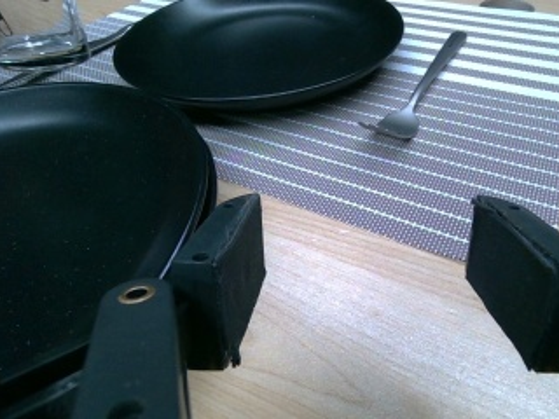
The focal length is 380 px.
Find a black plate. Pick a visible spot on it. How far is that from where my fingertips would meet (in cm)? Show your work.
Where the fingertips would meet: pixel (364, 231), depth ≈ 11.2 cm
Black plate: pixel (219, 54), depth ≈ 29.9 cm
Ahead = object depth − fingertip depth = 29.9 − 11.2 = 18.7 cm
Right of the fingertips ≈ -10.0 cm
Down from the fingertips ≈ -12.9 cm
Distance = √(ahead² + right² + down²) = √(18.7² + (-10.0)² + (-12.9)²) = 24.8 cm
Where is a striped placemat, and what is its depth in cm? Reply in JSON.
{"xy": [395, 187], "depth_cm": 19.8}
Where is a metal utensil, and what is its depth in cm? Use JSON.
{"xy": [399, 126], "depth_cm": 22.9}
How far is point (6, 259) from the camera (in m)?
0.159
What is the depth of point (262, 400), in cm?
13.2
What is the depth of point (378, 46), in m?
0.277
